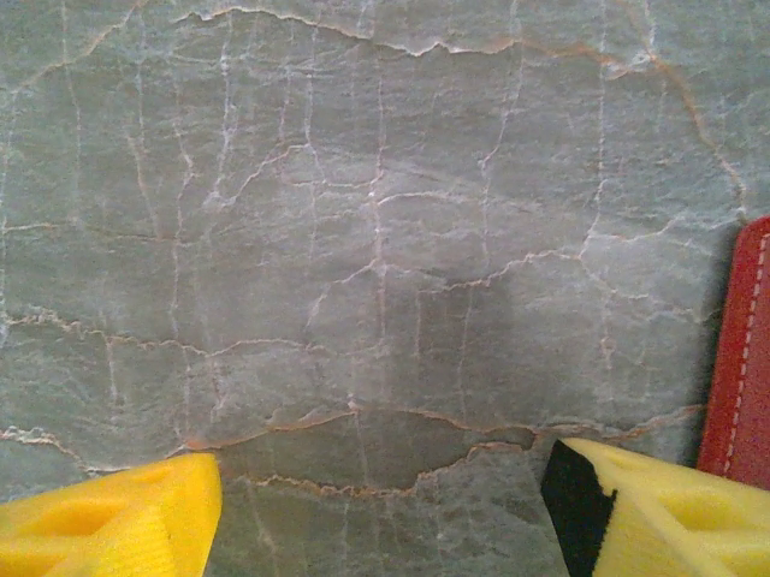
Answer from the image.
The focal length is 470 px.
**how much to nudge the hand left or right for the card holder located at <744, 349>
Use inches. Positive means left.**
-2.6

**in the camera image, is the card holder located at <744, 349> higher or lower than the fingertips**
higher

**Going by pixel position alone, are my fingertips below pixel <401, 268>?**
yes

